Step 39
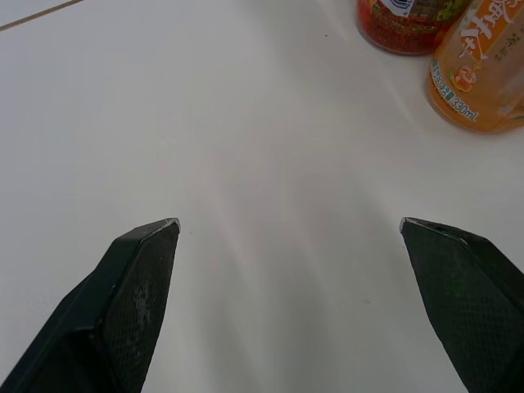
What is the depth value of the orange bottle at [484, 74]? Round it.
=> 5 in
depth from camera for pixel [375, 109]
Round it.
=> 7 in
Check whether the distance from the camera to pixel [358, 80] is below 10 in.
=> Yes
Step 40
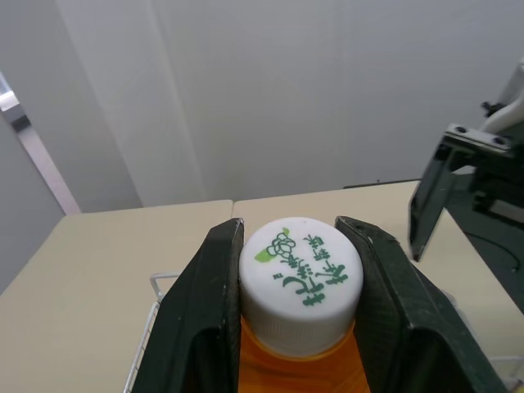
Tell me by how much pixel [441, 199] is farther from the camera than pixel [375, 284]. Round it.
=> 4 in
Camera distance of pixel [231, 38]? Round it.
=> 32 in
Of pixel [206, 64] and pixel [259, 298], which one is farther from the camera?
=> Pixel [206, 64]
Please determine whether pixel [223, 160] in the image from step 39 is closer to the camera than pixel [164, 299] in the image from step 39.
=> No
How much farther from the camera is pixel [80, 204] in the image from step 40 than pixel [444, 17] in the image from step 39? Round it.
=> 27 in
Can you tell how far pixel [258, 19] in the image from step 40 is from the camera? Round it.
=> 32 in
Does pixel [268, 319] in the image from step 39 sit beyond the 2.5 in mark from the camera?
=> Yes
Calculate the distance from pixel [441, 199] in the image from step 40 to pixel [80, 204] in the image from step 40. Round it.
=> 35 in
